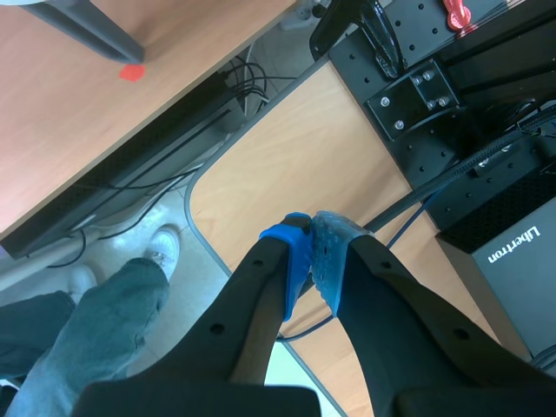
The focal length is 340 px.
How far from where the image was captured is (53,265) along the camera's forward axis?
1.06m

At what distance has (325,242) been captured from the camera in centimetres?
12.1

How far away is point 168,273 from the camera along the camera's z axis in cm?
114.6

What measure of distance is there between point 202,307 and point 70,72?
976mm

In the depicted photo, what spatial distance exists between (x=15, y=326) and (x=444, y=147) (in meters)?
1.13

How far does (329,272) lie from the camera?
0.12 m

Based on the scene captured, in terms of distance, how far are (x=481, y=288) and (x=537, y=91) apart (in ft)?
0.74

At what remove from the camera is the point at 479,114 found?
36.7 cm

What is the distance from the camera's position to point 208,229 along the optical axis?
40.6cm

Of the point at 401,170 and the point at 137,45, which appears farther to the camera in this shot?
the point at 401,170

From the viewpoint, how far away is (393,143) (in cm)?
39.0

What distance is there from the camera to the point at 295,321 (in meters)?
0.43

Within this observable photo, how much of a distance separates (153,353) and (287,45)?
1155 mm

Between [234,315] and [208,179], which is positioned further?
[208,179]

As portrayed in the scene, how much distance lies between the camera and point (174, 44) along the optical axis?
384mm

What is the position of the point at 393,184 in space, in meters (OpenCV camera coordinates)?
(0.134, -0.037, 0.408)

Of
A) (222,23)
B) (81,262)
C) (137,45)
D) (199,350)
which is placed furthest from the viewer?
(81,262)

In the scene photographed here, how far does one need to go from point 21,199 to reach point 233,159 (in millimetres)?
260

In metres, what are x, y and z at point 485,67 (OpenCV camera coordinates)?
(0.171, -0.125, 0.283)

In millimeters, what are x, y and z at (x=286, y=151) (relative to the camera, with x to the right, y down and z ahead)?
(6, -74, 395)

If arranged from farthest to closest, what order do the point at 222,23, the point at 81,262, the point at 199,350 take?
1. the point at 81,262
2. the point at 222,23
3. the point at 199,350

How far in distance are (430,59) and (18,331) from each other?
114.6 cm

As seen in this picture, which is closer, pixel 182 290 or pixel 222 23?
pixel 222 23
